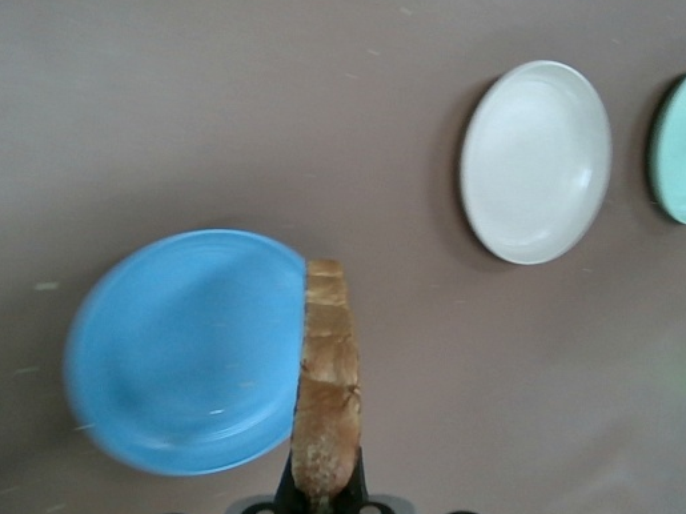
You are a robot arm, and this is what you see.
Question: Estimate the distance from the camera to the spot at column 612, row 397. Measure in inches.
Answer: 26.9

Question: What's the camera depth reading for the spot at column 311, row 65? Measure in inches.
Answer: 16.3

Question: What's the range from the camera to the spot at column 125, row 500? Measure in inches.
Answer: 16.2

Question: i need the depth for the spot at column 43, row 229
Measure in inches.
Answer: 13.9

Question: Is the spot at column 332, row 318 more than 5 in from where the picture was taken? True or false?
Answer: True.

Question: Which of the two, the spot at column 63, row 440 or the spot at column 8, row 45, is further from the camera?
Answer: spot at column 63, row 440

